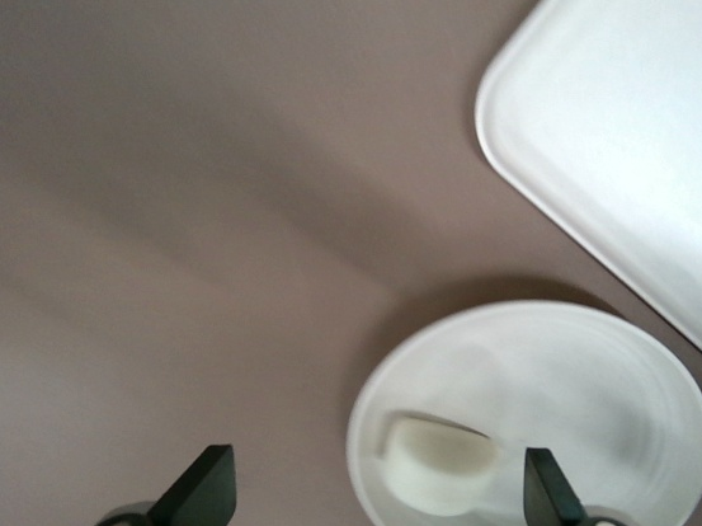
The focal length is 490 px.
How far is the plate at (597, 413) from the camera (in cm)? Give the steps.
True size ~ 19.8 cm
Opposite edges: (353, 485), (700, 390)
Apparent size = sqrt((700 - 353)**2 + (485 - 390)**2) = 360 px
Distance from the camera = focal length * true size / apparent size = 490 * 19.8 / 360 = 26.9 cm
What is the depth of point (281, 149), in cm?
24.6
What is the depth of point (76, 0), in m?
0.23
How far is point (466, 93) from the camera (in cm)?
23.0
